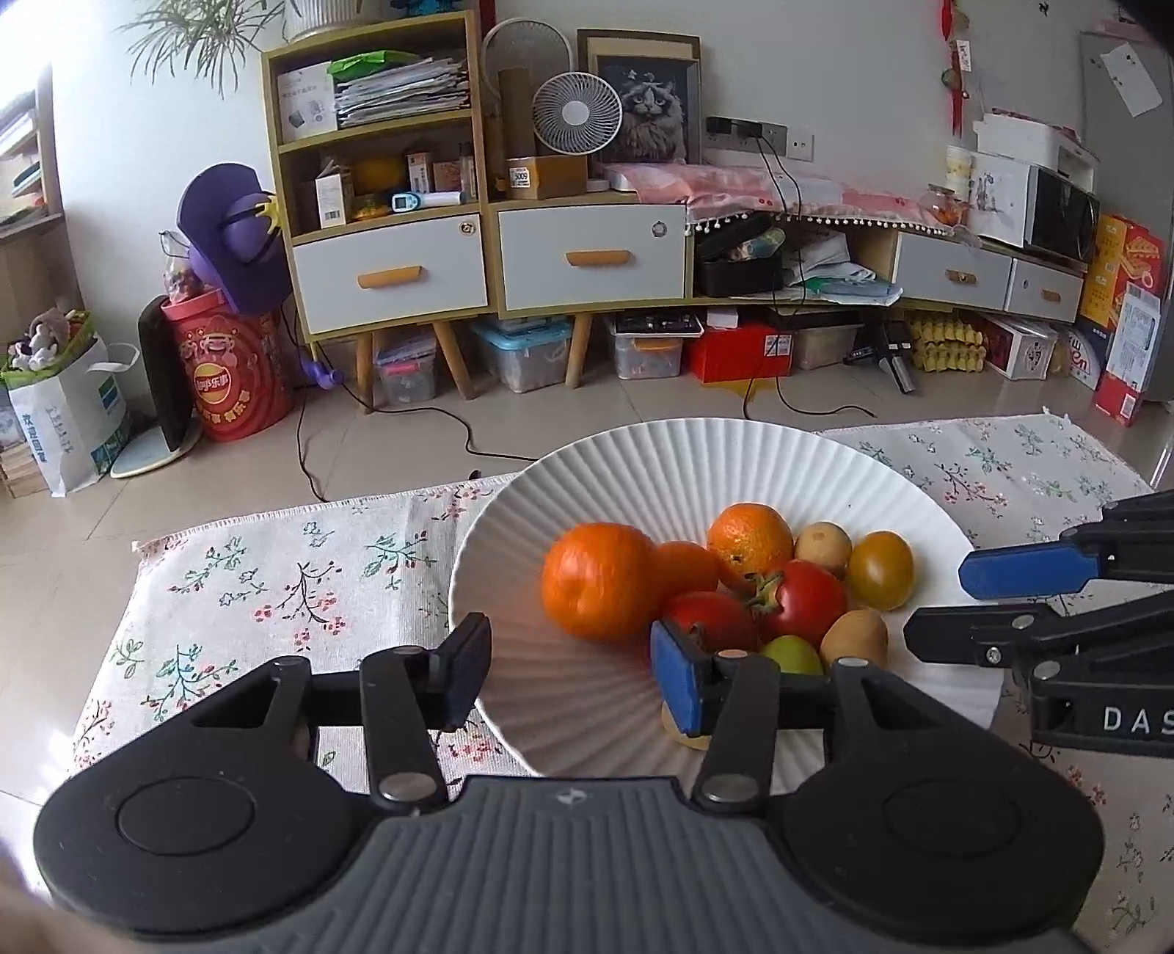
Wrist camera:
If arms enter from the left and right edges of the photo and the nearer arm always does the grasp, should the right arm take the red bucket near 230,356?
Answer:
No
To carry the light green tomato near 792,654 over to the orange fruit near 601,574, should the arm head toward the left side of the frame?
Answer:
Yes
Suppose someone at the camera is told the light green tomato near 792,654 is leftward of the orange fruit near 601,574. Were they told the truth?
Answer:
No
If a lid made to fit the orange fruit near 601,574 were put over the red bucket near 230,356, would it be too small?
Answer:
Yes
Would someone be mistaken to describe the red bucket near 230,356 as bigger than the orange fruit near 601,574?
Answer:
No
